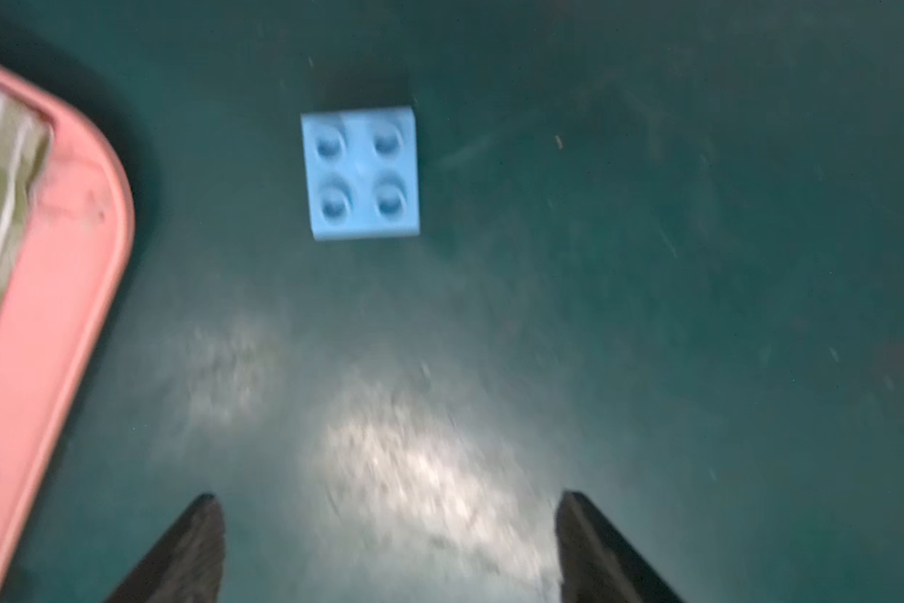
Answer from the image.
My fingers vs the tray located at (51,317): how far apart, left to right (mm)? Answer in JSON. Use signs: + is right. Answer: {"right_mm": -116}
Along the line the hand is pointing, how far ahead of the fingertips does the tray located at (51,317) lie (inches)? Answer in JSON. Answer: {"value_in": 3.1}
